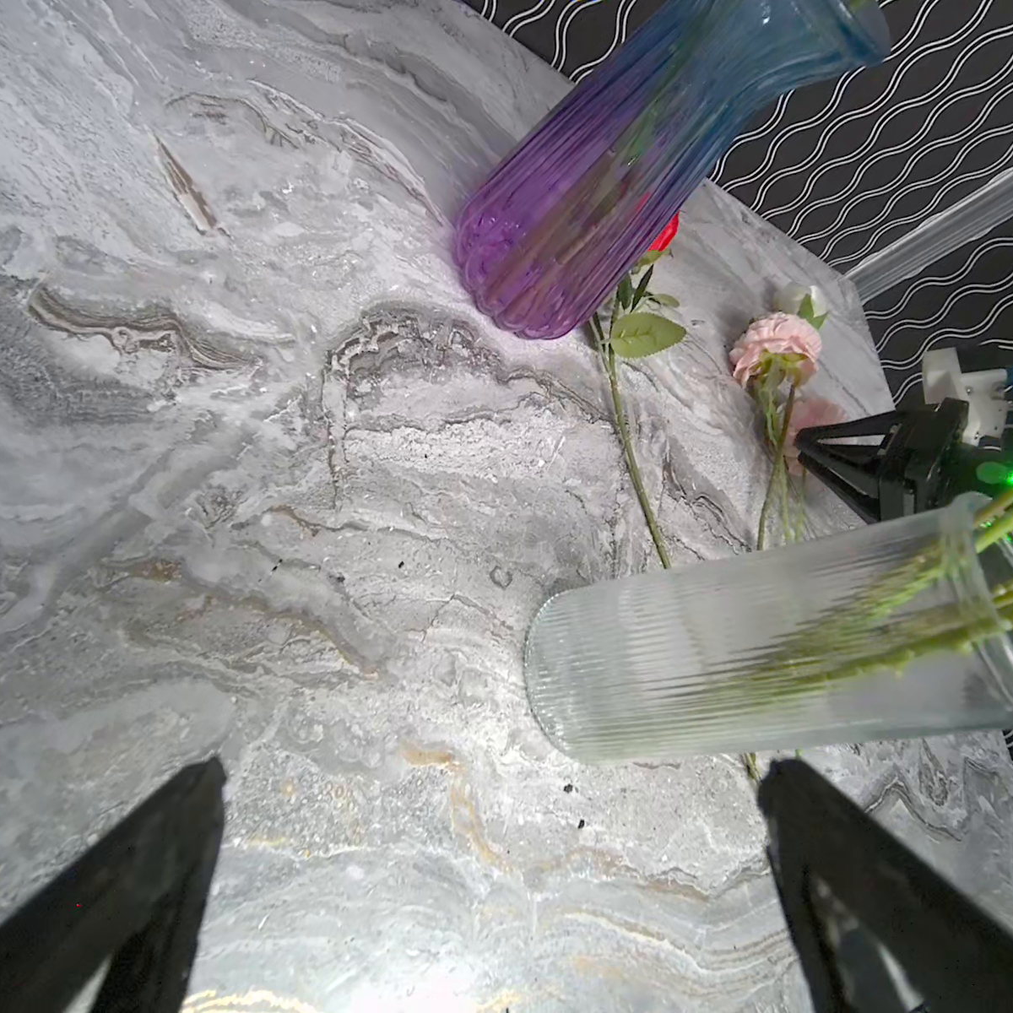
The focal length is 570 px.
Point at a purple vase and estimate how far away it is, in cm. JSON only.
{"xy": [582, 195], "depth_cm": 29.8}
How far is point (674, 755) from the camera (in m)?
0.256
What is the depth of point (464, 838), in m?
0.254
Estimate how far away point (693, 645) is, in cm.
23.7
